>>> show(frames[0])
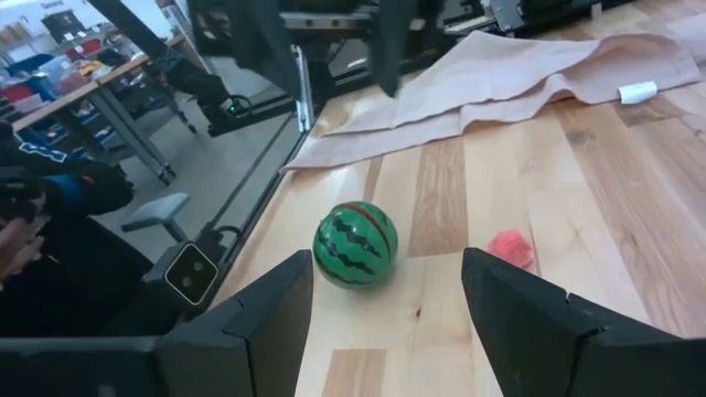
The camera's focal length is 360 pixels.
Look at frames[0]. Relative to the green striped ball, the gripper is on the right.
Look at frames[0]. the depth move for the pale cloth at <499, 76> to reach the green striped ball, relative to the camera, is closer
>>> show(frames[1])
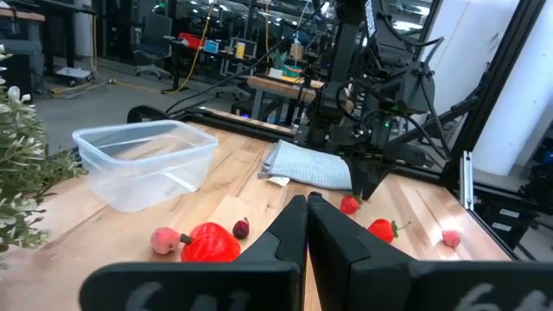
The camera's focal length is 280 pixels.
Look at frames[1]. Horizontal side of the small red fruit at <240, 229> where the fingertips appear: right
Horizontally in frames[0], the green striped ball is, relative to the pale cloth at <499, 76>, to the left.
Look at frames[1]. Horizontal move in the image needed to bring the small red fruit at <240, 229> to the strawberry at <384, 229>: right.
